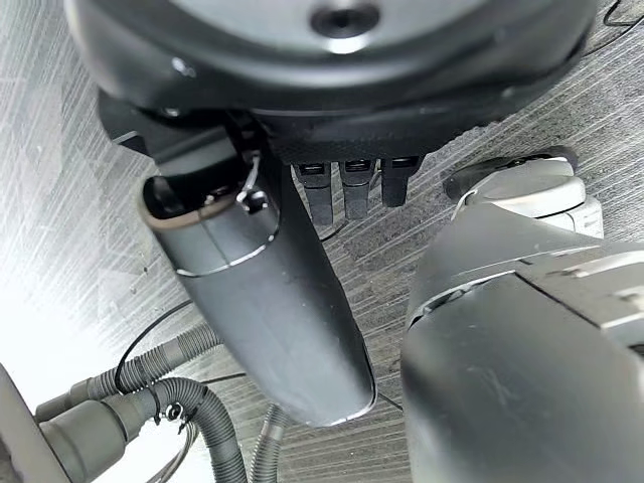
The depth at pixel (200, 17) is 38 mm.
In the real scene, pixel (268, 169) and pixel (444, 456) are separated by 91 mm, point to point.
Pixel (534, 352) has a depth from the camera of 92 mm.
Depth comparison of pixel (461, 377) and pixel (574, 195): the farther is pixel (574, 195).
Taking depth into account, pixel (523, 397) and pixel (461, 377) are 21 mm apart.
From the viewpoint of this photo, pixel (523, 397) is 82 mm away.
The distance from the camera to pixel (444, 456) is 87 mm.
The camera is separated from pixel (268, 169) by 60 mm.
